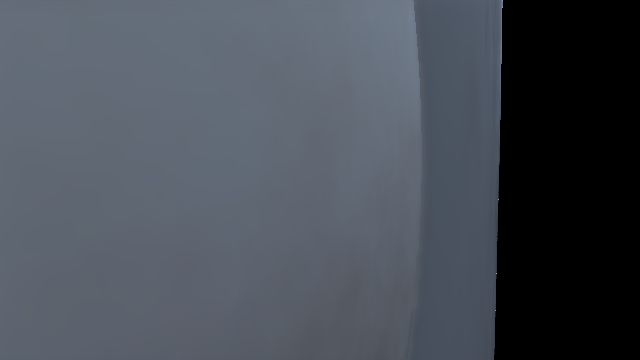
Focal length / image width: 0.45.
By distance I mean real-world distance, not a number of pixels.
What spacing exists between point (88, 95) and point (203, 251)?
0.068 metres

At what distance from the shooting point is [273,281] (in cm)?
16.2

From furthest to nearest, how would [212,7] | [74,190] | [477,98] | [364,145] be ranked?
[364,145], [212,7], [74,190], [477,98]

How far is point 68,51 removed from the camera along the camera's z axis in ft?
0.275

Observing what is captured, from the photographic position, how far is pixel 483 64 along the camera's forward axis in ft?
0.263

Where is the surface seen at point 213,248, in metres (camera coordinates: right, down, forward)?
(-0.045, 0.029, 0.127)

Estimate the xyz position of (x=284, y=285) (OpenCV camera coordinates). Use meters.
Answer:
(-0.020, 0.060, 0.170)

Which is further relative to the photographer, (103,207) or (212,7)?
(212,7)

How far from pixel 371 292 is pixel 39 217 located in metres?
0.262

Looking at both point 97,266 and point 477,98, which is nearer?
point 477,98

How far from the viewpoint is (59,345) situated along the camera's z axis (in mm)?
83

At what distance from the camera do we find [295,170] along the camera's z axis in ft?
0.583

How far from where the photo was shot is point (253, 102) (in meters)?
0.147

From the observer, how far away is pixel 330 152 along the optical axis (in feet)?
0.702

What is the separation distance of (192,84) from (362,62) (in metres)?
0.180

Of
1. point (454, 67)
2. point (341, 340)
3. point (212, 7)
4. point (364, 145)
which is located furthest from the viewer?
point (364, 145)

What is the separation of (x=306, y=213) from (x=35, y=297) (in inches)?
5.07

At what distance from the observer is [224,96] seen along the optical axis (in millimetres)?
131

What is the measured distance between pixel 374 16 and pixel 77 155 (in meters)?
0.275

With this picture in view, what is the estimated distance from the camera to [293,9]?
0.173m

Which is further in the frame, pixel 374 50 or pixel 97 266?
pixel 374 50

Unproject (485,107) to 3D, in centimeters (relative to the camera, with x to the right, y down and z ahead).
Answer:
(5.2, -2.3, 9.4)

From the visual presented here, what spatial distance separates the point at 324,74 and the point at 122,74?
0.438 ft
